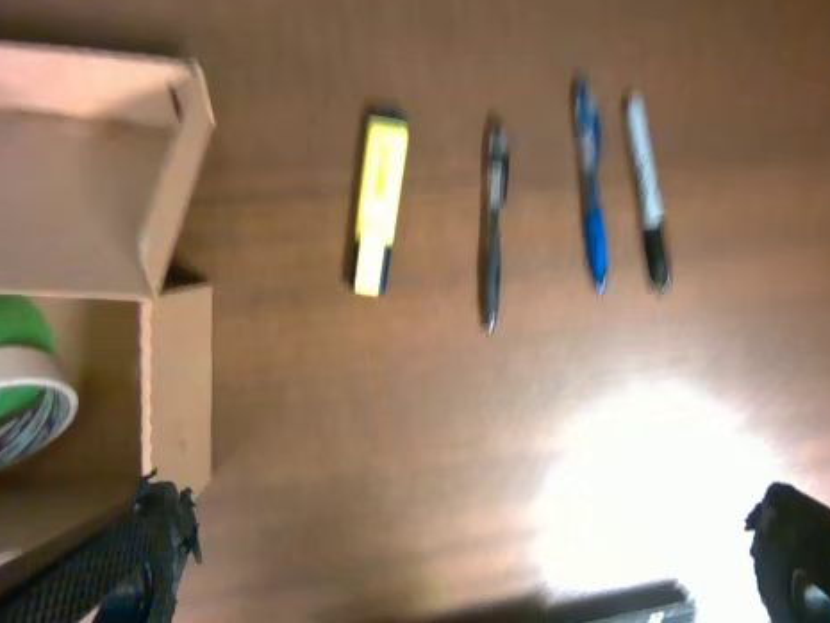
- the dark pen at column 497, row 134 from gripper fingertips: 0.334 m
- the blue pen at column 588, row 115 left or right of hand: right
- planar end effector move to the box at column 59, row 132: 0.240 m left, 0.022 m up
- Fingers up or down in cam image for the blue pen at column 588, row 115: up
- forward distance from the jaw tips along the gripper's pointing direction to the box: 0.267 m
